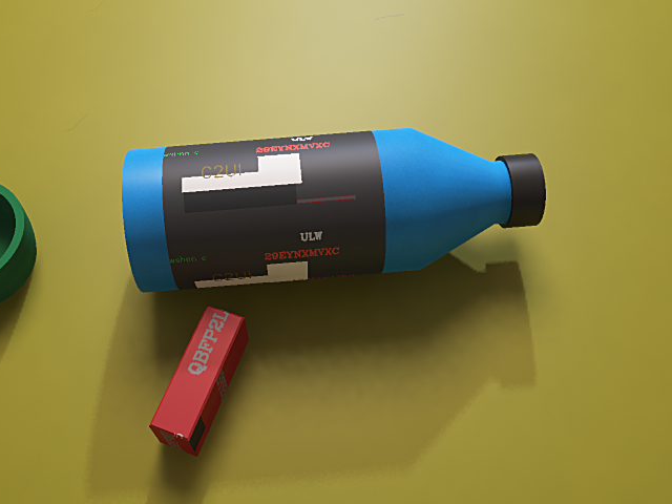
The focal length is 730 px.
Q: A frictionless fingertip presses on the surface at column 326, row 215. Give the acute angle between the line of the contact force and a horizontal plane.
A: 51°
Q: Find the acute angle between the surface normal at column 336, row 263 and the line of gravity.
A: 83°
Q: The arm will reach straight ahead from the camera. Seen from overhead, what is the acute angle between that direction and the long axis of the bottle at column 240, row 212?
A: 81°
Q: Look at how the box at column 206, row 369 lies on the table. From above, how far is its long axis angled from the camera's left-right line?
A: 71°
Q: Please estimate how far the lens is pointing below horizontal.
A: 61°
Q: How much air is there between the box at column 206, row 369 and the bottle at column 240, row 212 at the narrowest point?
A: 0.3 in
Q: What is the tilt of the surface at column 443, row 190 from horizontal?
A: 38°
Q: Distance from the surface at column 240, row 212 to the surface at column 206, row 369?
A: 2.4 in
